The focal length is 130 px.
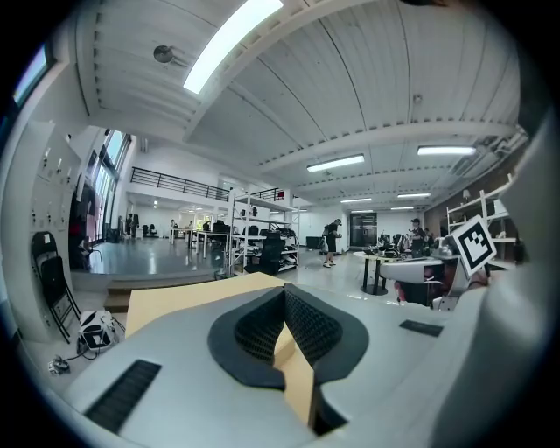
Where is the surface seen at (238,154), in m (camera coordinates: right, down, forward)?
(-0.925, -1.510, 2.639)

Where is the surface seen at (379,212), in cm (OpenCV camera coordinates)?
(455.8, -50.3, 527.5)

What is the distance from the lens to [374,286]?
199.2 cm

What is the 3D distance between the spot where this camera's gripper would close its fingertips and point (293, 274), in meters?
3.416

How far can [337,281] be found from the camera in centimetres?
277.5

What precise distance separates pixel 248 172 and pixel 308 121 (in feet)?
6.058

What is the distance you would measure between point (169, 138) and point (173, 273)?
7.474ft

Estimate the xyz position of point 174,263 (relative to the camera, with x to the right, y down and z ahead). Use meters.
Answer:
(-2.227, 0.859, 2.277)

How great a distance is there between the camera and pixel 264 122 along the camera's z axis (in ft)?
5.687

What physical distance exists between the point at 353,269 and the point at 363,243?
8.466 feet

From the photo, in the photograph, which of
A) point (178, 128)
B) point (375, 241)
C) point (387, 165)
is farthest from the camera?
point (375, 241)

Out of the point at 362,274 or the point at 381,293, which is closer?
the point at 381,293

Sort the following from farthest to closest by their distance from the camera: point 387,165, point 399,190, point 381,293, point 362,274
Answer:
point 399,190 → point 362,274 → point 387,165 → point 381,293

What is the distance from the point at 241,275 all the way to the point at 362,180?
13.104 feet

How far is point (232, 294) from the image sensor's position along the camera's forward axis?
2.352 ft

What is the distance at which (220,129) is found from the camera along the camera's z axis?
1.833 m

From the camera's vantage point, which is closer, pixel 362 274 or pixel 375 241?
pixel 362 274

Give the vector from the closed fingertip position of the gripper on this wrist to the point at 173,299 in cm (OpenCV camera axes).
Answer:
(-56.1, 34.4, 40.6)

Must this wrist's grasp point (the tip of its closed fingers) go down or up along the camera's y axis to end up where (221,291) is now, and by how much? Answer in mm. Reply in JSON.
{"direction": "down", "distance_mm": 373}

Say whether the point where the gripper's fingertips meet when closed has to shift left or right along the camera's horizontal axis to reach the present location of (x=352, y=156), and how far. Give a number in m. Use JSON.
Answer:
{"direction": "right", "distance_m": 1.222}

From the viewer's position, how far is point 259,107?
144.0cm

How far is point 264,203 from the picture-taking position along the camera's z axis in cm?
299.3

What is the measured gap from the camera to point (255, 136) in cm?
207.0

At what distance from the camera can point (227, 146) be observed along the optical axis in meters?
2.330

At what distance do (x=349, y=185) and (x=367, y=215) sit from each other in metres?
2.324

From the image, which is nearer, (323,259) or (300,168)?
(300,168)

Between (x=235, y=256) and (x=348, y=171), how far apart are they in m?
3.529
